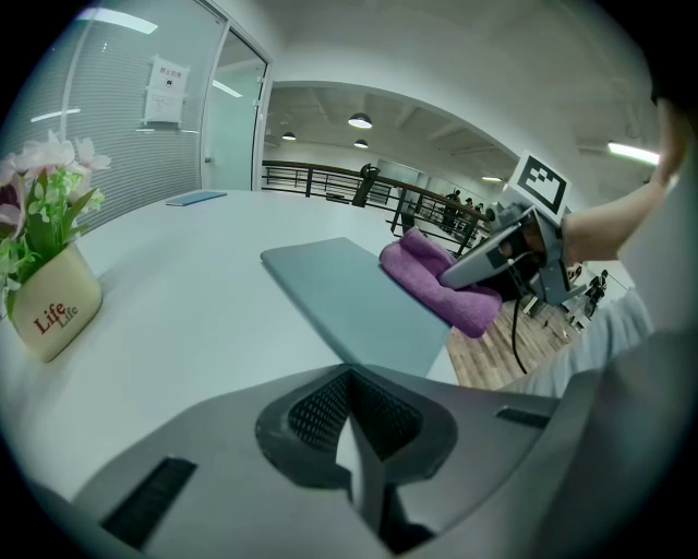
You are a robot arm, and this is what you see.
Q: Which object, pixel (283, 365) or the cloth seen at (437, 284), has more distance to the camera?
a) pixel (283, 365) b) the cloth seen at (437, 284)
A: b
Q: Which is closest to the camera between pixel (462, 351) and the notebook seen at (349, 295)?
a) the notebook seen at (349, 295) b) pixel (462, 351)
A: a
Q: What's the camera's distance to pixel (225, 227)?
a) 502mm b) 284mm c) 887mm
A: b
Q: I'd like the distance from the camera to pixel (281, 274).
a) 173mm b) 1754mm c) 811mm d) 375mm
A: a
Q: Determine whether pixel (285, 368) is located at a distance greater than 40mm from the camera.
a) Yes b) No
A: a
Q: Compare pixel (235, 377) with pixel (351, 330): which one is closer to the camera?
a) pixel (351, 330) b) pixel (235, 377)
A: b
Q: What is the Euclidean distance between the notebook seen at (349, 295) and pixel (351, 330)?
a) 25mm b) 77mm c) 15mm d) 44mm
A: d
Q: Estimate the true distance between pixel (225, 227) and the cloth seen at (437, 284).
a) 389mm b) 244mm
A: a
